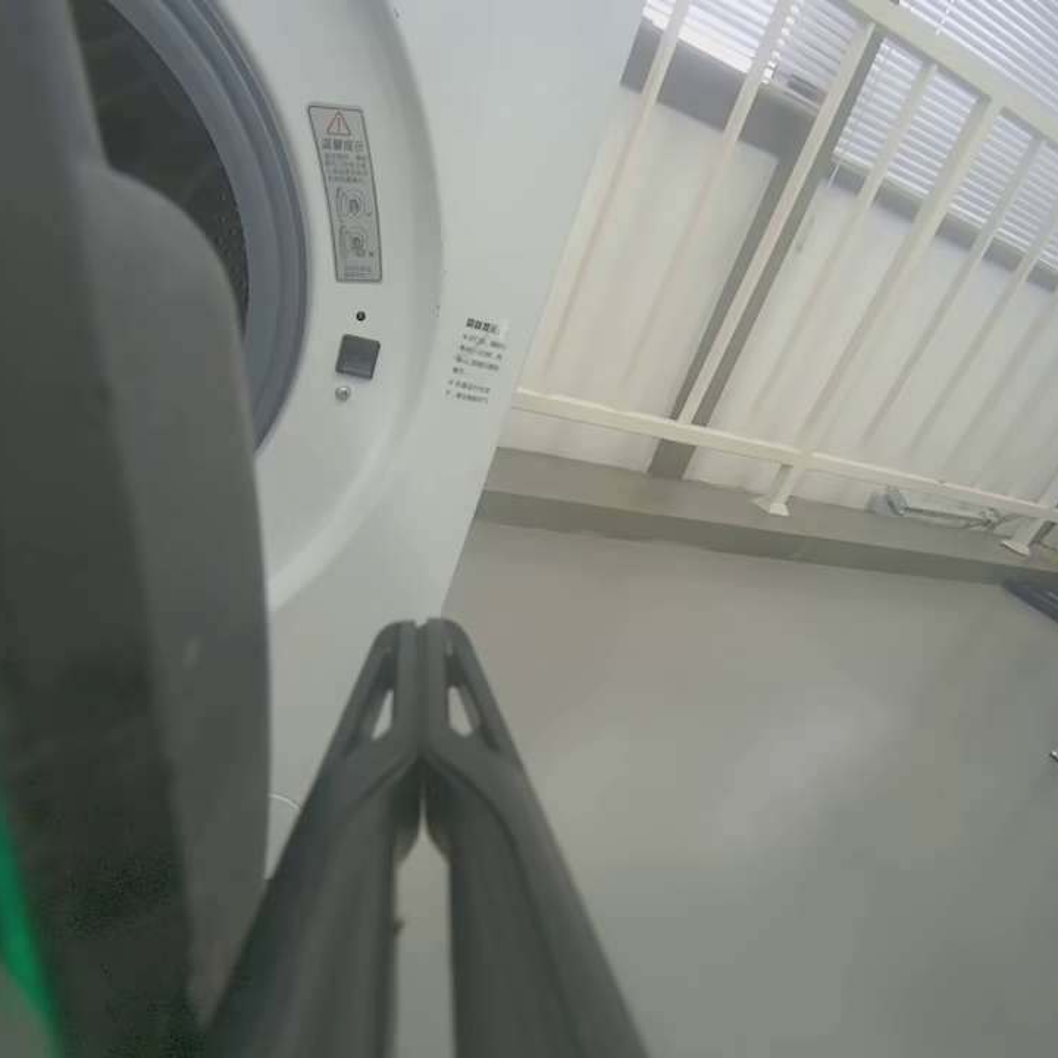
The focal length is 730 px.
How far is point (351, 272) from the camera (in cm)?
37.0
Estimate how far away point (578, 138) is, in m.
0.36
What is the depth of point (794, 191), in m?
1.08
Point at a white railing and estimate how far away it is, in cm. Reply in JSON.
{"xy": [979, 457], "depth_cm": 150.9}
